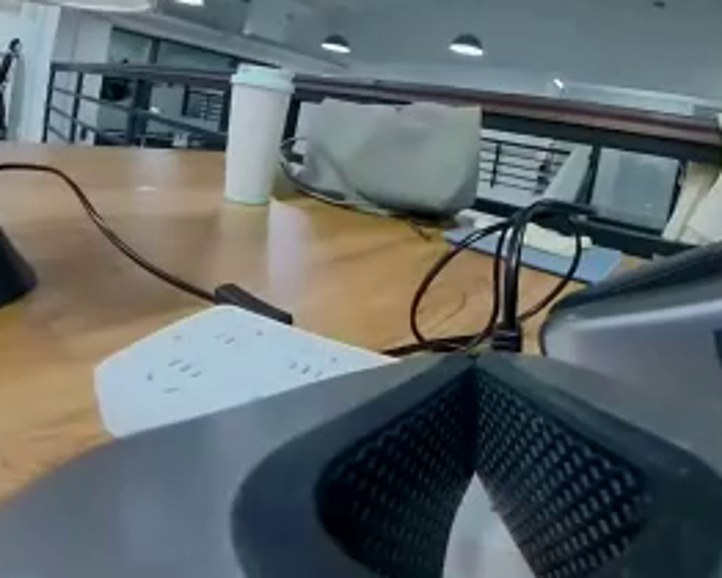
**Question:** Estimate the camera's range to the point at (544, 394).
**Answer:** I'd estimate 8.5 cm.

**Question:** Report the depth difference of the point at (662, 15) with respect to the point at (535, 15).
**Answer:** Estimated -85.7 cm.

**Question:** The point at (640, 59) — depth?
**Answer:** 387.6 cm, roughly.

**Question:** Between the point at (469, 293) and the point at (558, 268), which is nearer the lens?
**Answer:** The point at (469, 293) is closer.

